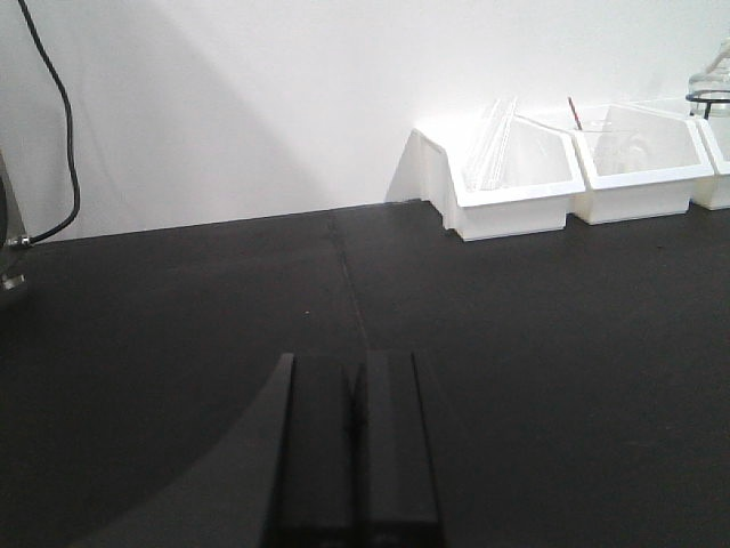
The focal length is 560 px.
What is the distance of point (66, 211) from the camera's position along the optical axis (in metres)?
0.831

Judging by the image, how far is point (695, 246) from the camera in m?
0.626

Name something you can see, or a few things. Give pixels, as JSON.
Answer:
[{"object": "black cable", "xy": [70, 128]}]

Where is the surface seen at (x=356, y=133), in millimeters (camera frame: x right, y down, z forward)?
(6, -171, 840)

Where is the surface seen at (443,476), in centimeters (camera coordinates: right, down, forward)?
(1.3, 3.2, 7.8)

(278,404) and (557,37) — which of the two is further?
(557,37)

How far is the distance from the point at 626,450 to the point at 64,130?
2.540 ft

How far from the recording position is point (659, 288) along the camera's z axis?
0.543 meters

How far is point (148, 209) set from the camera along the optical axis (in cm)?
84.1

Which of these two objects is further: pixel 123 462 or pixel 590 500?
pixel 123 462

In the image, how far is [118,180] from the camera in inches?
32.33

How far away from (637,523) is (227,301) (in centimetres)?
41.9

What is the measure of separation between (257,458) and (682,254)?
2.118ft

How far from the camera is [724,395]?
392mm

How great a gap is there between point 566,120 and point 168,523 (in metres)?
0.902

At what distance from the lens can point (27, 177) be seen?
805 mm

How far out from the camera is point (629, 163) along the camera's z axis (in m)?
0.808

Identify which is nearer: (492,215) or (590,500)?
(590,500)
